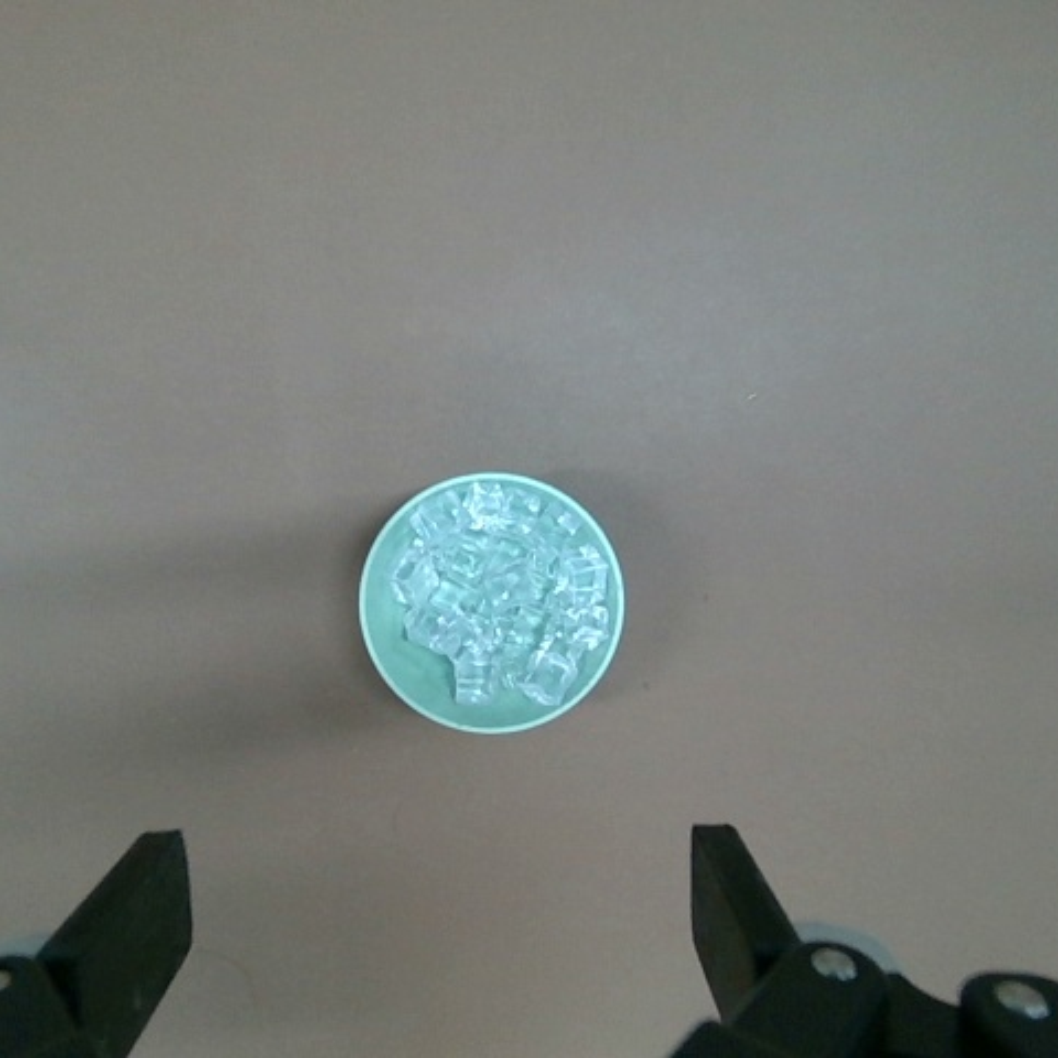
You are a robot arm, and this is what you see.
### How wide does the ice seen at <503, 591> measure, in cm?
10.9 cm

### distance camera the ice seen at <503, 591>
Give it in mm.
447 mm

